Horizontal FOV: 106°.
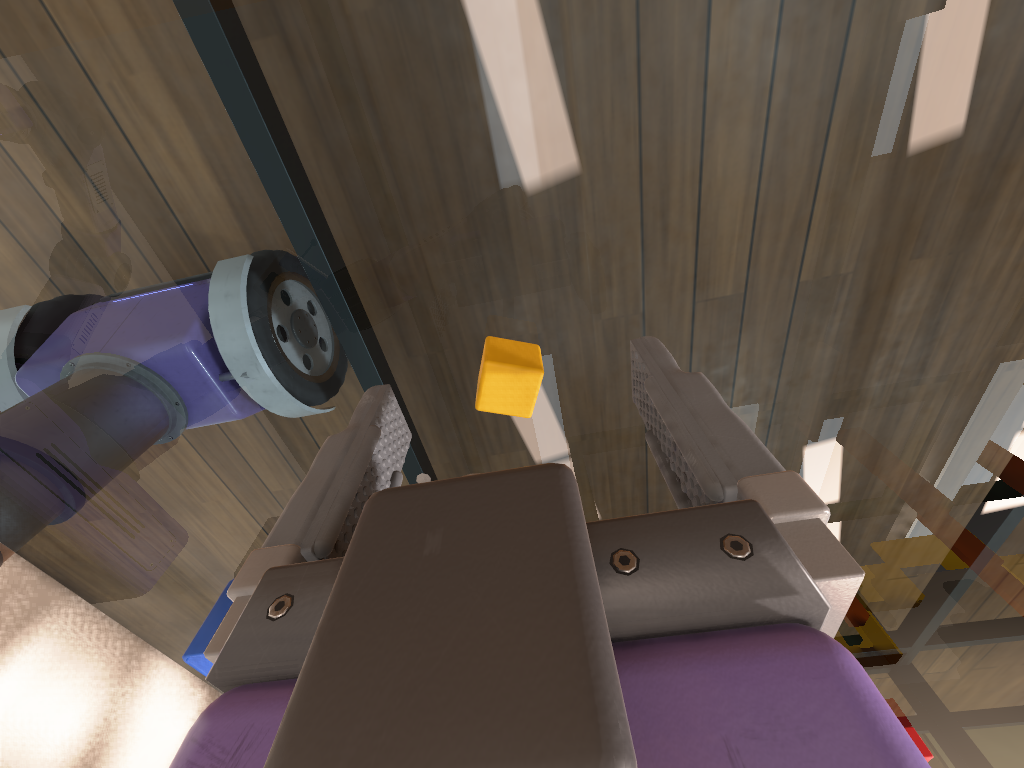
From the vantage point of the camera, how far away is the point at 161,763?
1.87 meters

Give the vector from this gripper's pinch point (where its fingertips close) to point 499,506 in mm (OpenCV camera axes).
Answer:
(-2, 13, -108)

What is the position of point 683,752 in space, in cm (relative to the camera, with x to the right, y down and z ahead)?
(1.9, 4.1, 4.3)

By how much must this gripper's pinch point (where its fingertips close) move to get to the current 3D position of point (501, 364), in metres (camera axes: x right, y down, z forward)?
(-0.005, -0.011, 0.014)

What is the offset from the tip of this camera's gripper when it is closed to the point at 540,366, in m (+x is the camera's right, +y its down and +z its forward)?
(0.013, -0.011, 0.018)

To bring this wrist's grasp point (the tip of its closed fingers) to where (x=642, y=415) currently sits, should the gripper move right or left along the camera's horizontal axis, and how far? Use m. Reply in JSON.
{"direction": "right", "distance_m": 0.048}

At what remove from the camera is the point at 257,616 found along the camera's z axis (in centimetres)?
6.8

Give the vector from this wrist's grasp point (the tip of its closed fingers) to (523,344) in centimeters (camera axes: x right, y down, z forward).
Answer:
(0.5, -2.2, 3.4)

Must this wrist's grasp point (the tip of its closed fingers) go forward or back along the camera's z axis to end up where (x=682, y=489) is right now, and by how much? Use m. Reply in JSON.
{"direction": "back", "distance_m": 0.047}

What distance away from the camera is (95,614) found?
5.640 feet

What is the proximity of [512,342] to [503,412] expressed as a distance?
35 millimetres

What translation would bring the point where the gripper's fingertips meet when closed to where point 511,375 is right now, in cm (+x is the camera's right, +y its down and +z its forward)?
(-0.1, -0.7, 1.6)

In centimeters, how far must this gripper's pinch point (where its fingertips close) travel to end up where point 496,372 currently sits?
1.9

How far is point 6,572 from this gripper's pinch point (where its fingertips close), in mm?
2442

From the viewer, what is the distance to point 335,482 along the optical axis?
0.362 feet

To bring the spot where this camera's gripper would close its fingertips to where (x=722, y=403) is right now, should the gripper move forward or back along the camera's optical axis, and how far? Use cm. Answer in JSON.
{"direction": "back", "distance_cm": 5.2}

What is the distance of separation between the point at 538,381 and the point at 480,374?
0.091 ft

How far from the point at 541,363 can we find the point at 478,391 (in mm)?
32

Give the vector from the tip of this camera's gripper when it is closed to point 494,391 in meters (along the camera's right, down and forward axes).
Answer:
(-0.009, 0.001, 0.020)

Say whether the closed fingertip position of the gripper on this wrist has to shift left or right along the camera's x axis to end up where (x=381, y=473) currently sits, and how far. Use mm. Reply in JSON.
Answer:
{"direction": "left", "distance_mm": 46}
